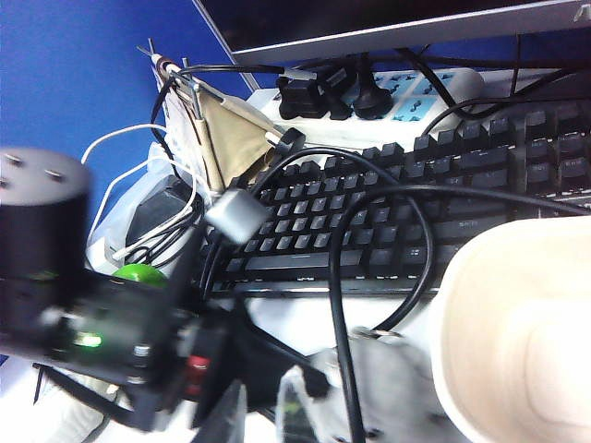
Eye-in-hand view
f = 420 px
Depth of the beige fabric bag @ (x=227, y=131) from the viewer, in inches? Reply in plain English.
Along the camera's viewing axis, the beige fabric bag @ (x=227, y=131) is 18.1 inches out.
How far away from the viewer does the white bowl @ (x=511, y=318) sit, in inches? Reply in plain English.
The distance from the camera to the white bowl @ (x=511, y=318) comes out to 8.9 inches.
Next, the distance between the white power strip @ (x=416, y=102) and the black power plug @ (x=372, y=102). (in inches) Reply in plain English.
Straight-line distance, the white power strip @ (x=416, y=102) to the black power plug @ (x=372, y=102): 1.7 inches.
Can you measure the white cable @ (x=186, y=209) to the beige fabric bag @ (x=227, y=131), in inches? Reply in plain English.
The segment joining the white cable @ (x=186, y=209) and the beige fabric bag @ (x=227, y=131) has a length of 4.7 inches.
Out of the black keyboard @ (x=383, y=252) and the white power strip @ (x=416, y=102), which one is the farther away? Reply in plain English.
Comparing how far the black keyboard @ (x=383, y=252) and the white power strip @ (x=416, y=102) are from the camera, the farther is the white power strip.
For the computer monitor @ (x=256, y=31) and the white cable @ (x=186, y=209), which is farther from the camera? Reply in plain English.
In this photo, of the computer monitor @ (x=256, y=31) and the white cable @ (x=186, y=209), the more distant one is the white cable.
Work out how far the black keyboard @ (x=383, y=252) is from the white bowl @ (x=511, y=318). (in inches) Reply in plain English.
Measured point to point, the black keyboard @ (x=383, y=252) and the white bowl @ (x=511, y=318) are 3.7 inches apart.
